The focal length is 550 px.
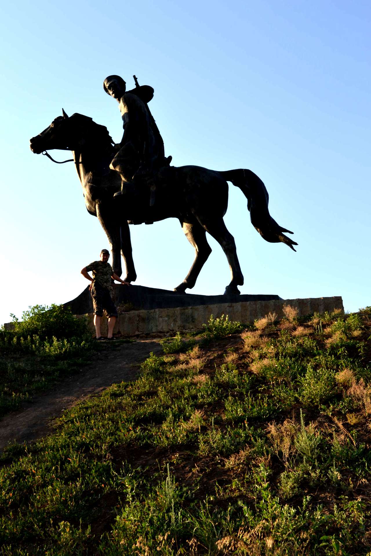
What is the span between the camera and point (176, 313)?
40.7ft

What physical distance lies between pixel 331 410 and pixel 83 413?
2939mm

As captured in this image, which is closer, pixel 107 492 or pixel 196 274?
pixel 107 492

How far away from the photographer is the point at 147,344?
10633mm

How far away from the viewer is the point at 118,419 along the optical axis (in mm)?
6293

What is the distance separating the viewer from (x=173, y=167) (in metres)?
13.4

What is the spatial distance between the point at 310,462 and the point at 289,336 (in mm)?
4380

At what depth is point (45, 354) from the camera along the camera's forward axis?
10.1 m

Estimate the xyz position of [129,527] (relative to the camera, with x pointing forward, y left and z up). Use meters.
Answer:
(4.07, 0.41, -1.84)

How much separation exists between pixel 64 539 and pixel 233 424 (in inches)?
85.8

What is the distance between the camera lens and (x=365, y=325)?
29.7ft

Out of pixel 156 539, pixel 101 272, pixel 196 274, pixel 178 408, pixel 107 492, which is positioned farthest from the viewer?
pixel 196 274

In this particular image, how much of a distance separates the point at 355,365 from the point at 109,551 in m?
4.09

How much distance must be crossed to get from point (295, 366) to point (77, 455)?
3.09 meters

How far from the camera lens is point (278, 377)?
274 inches

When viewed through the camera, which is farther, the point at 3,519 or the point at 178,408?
the point at 178,408

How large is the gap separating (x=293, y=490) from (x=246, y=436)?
1.08 metres

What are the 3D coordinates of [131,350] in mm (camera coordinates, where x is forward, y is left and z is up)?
(10227, 993, -1336)

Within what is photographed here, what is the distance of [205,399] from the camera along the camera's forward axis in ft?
21.3

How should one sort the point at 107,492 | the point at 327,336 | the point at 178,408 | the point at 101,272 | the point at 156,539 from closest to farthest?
1. the point at 156,539
2. the point at 107,492
3. the point at 178,408
4. the point at 327,336
5. the point at 101,272

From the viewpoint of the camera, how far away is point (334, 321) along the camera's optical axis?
9.74 m

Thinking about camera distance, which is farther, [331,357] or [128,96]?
[128,96]

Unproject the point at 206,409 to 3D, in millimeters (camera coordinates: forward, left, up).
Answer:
(6285, -239, -1492)
